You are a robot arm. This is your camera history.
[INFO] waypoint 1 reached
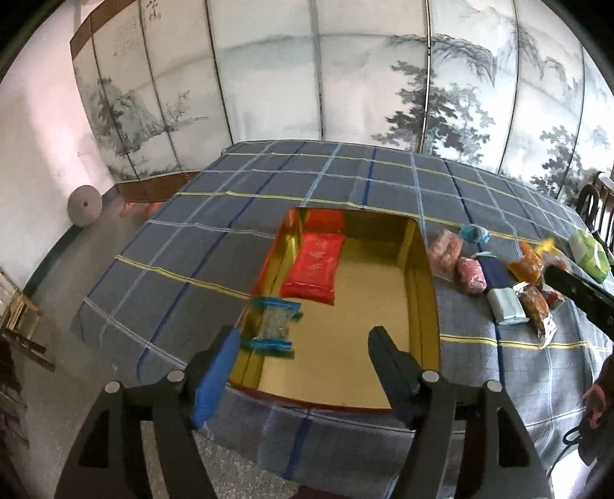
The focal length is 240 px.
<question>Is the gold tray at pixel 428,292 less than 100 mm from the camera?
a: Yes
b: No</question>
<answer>b</answer>
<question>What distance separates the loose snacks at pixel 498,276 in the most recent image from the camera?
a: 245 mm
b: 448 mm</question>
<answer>a</answer>
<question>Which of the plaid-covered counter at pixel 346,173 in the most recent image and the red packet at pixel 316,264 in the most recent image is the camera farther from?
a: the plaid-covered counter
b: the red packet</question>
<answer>a</answer>
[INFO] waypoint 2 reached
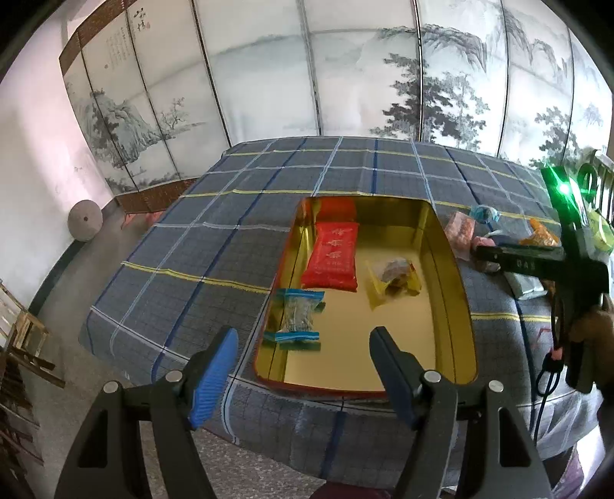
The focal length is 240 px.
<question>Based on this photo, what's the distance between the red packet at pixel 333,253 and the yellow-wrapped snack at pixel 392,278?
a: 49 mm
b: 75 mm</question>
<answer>b</answer>
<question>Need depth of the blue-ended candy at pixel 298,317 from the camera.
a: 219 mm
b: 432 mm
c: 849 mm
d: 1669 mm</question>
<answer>a</answer>
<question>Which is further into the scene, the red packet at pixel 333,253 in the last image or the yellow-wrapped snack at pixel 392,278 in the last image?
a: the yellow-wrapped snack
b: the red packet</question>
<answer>b</answer>
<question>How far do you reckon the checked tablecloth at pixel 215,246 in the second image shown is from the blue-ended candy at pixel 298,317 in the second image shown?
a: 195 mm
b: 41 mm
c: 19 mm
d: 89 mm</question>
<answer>a</answer>
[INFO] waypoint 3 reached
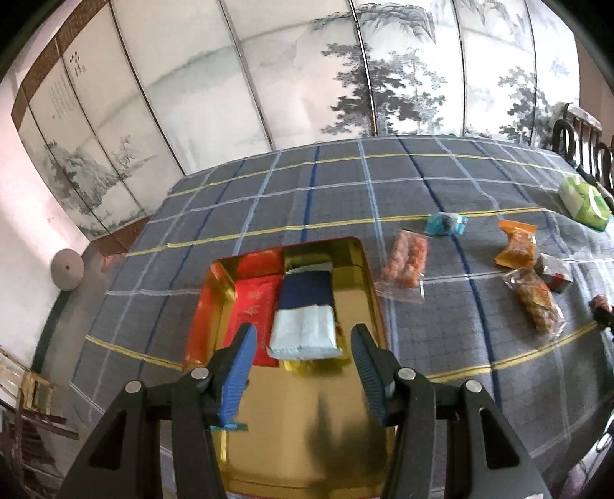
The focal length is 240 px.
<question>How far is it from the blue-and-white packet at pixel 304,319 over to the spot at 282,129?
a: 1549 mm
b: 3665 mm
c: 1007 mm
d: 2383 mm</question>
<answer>c</answer>
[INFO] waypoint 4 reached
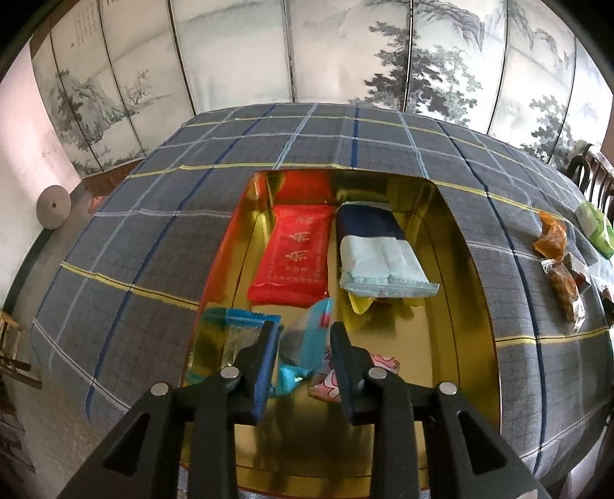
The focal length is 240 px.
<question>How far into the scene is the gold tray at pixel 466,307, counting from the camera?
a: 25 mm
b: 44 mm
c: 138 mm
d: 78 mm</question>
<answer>c</answer>
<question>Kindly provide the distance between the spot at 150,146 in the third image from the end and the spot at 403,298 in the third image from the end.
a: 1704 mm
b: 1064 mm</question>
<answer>a</answer>
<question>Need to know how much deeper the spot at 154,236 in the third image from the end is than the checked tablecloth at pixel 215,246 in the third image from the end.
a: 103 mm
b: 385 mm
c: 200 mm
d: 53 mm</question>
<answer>d</answer>
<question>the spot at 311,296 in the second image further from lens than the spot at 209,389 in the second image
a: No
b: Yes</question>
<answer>b</answer>
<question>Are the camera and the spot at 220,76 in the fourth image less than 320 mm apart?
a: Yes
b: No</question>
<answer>b</answer>
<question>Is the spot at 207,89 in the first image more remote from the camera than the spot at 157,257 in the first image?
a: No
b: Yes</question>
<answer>b</answer>
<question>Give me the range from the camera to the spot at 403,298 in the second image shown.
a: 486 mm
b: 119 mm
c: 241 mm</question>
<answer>c</answer>
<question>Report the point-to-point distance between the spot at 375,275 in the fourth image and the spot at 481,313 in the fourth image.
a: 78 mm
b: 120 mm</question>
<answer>a</answer>
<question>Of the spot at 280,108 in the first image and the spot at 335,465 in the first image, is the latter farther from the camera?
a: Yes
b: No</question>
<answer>b</answer>
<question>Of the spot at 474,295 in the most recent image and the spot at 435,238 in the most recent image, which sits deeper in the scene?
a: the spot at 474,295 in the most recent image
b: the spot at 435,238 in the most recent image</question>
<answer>b</answer>
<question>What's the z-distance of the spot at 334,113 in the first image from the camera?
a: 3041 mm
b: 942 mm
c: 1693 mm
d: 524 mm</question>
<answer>b</answer>
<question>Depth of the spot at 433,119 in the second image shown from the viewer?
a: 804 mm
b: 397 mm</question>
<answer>a</answer>
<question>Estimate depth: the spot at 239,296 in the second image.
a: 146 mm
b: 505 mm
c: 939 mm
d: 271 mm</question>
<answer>d</answer>
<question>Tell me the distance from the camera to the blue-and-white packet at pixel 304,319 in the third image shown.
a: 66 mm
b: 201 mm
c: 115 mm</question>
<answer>b</answer>
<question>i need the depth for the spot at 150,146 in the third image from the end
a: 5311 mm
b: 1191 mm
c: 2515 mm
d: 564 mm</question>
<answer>b</answer>
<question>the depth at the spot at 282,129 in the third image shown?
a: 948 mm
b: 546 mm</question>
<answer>a</answer>
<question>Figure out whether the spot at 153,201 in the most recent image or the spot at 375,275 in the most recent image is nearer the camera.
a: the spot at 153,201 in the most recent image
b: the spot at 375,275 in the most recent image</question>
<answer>b</answer>
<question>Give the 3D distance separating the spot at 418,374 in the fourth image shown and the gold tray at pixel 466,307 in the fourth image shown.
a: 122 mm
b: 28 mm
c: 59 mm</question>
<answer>c</answer>
